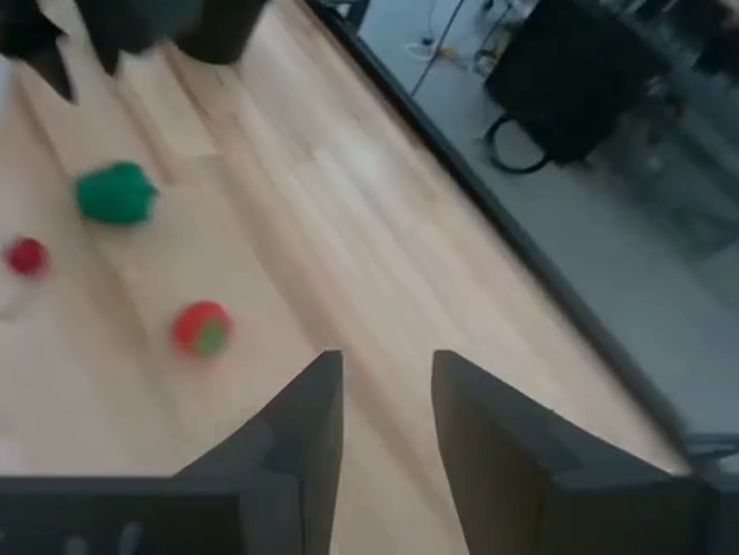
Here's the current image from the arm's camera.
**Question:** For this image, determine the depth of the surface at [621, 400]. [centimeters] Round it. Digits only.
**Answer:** 51

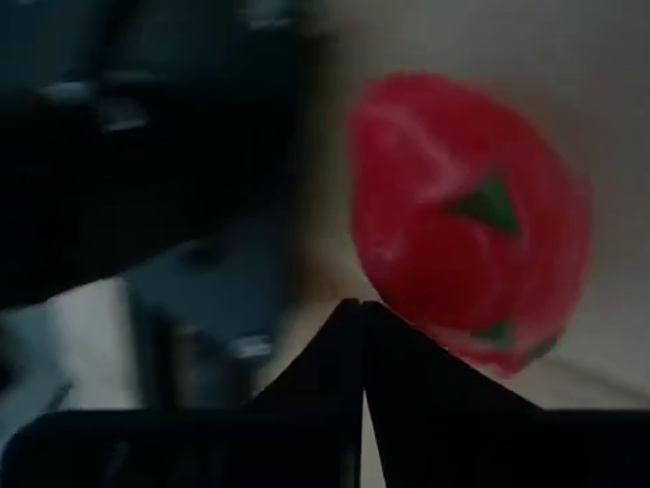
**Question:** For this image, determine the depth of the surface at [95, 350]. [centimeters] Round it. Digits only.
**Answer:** 24

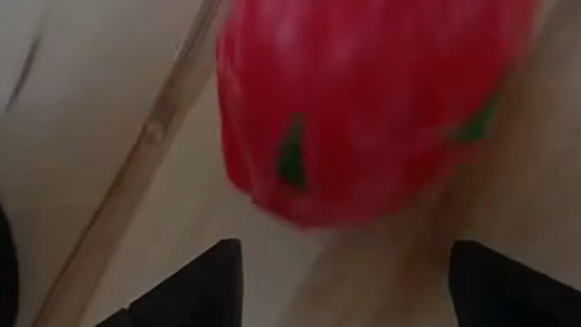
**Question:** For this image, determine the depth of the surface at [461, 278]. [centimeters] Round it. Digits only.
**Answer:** 10

